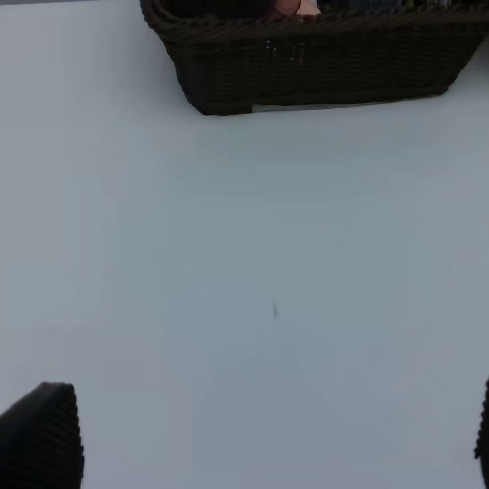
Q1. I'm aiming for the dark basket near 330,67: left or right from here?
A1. right

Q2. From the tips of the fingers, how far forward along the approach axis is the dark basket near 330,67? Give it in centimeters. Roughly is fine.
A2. about 38 centimetres

